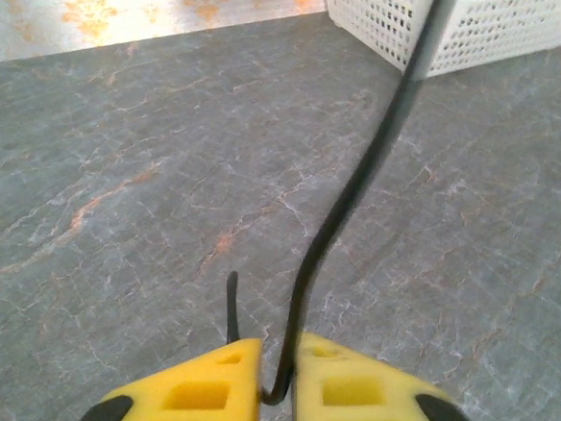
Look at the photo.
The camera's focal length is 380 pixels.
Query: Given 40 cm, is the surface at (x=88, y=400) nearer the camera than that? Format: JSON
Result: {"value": true}
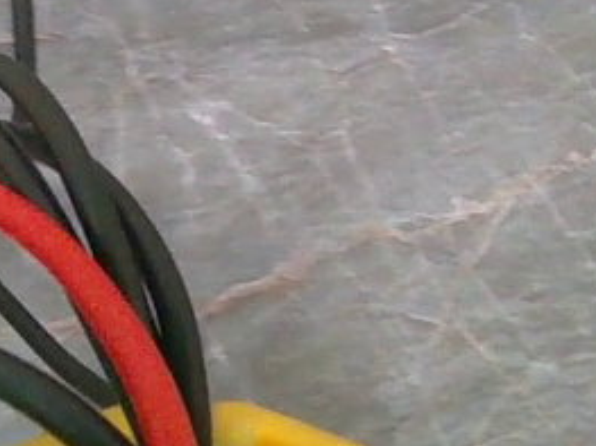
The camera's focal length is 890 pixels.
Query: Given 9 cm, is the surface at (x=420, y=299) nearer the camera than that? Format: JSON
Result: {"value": false}
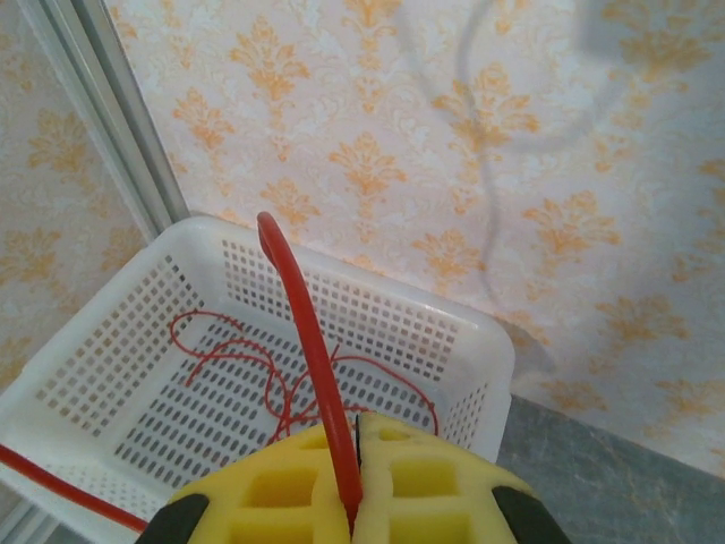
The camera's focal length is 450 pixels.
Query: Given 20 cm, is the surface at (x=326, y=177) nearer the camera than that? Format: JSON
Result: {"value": false}
